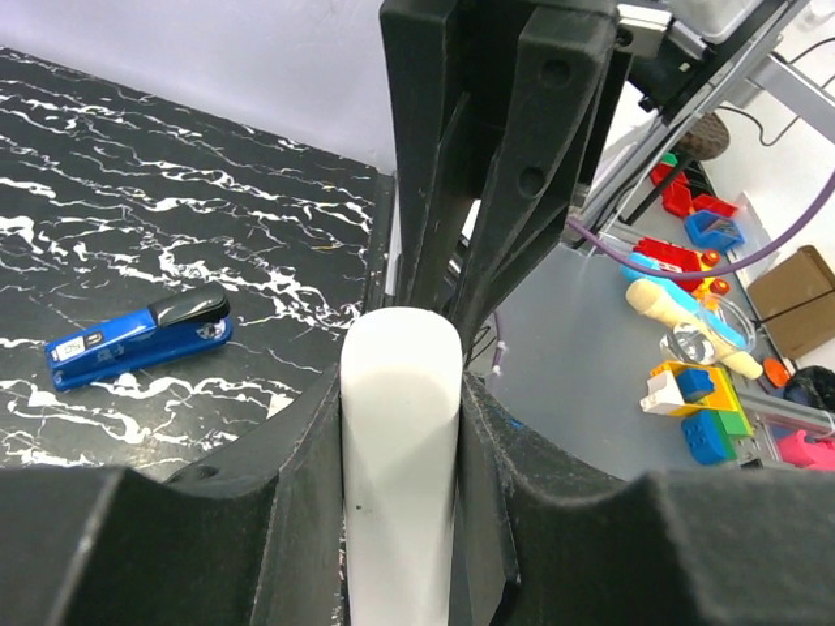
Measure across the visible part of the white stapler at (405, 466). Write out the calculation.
Actual size ≈ 2.7 cm
Endpoints: (343, 466), (454, 466)
Size in pixels = 454 − 343 = 111 px
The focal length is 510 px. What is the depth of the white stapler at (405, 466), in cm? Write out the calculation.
Distance = focal length × actual size / size in pixels = 510 × 2.7 / 111 = 12.4 cm
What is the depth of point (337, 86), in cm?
66.2
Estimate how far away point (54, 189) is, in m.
0.522
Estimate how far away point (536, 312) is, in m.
0.682
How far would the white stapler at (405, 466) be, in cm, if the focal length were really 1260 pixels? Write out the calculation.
Distance = focal length × actual size / size in pixels = 1260 × 2.7 / 111 = 30.6 cm
